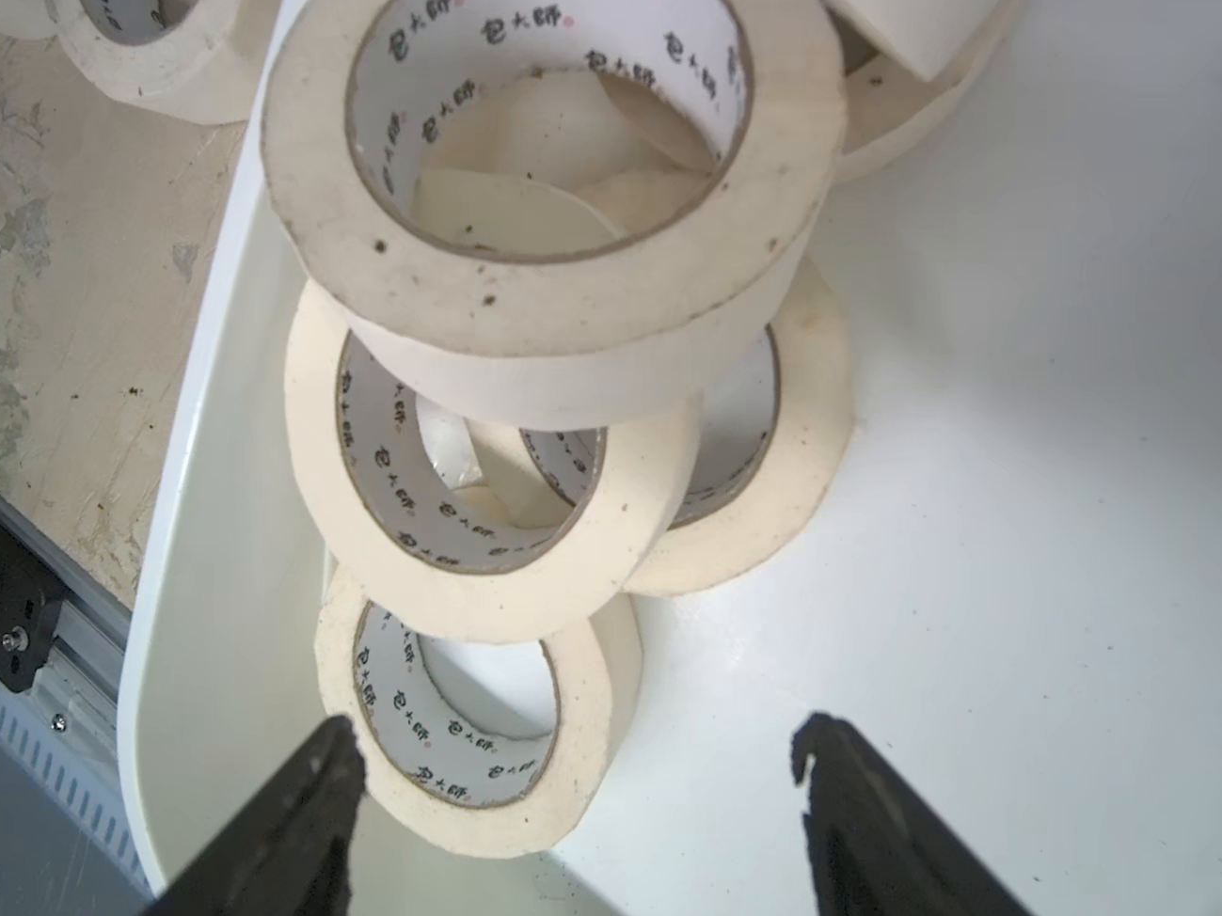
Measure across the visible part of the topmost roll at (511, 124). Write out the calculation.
Real span ≈ 11.5 cm
Edge pixels: (291, 29), (802, 251)
Span in pixels = sqrt((802 - 291)^2 + (251 - 29)^2) = 557 px
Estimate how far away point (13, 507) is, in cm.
36.5
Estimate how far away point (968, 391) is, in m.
0.191
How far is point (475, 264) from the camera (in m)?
0.114
